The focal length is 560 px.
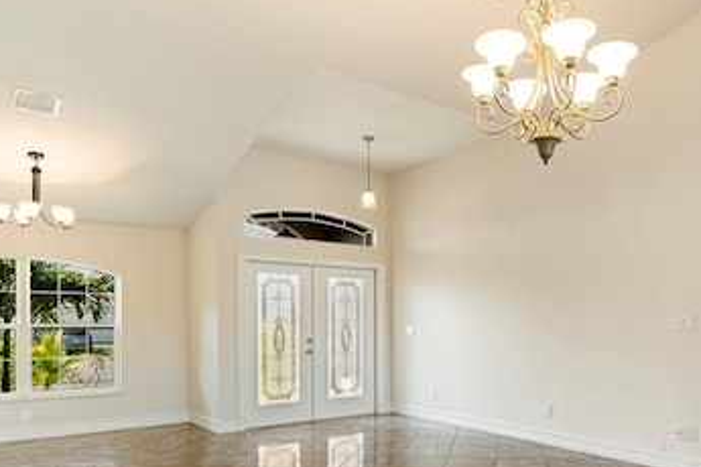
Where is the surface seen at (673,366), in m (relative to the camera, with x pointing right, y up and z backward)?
(2.79, -1.13, -4.32)

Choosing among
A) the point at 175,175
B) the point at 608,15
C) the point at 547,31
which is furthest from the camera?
the point at 175,175

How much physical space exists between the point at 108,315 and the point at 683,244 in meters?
6.67

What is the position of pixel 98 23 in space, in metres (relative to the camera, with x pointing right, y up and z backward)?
(-1.71, 1.44, -4.66)

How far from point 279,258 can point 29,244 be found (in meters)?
2.72

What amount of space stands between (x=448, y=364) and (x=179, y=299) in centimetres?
366

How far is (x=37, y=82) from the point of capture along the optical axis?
512 cm

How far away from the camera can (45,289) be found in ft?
24.1

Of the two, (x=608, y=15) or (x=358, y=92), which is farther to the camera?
(x=358, y=92)

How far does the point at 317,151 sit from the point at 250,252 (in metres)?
1.52

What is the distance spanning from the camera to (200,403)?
740 centimetres

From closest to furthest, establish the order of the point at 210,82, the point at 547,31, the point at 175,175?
the point at 547,31, the point at 210,82, the point at 175,175

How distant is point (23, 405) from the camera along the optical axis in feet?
22.9

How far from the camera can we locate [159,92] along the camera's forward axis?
17.8 ft

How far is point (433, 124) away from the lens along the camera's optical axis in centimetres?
630

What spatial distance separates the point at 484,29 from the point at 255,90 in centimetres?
219

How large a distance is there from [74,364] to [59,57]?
396cm

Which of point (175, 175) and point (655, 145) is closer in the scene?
point (655, 145)

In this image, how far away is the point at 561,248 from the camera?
5.53m

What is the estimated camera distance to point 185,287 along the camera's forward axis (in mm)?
7955

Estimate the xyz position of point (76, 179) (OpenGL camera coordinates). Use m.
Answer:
(-2.74, 0.48, -6.58)

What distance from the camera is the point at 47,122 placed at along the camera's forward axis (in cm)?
561
